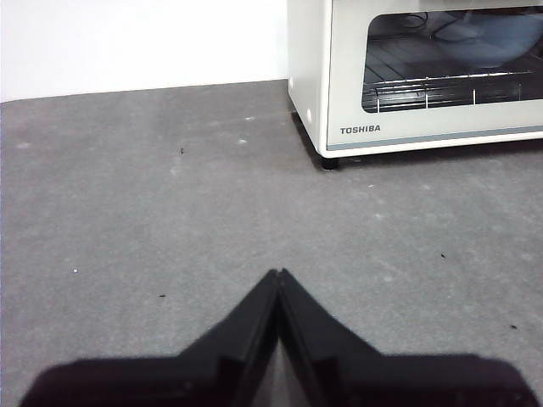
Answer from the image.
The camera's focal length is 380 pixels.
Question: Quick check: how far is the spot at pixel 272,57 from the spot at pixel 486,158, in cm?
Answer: 39.5 centimeters

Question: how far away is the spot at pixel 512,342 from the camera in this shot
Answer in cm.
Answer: 23.9 centimeters

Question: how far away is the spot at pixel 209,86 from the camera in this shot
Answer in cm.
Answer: 67.4 centimeters

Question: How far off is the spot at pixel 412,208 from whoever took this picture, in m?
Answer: 0.360 meters

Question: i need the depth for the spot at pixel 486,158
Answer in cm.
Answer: 43.1 centimeters

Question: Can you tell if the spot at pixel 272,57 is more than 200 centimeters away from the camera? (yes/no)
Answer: no

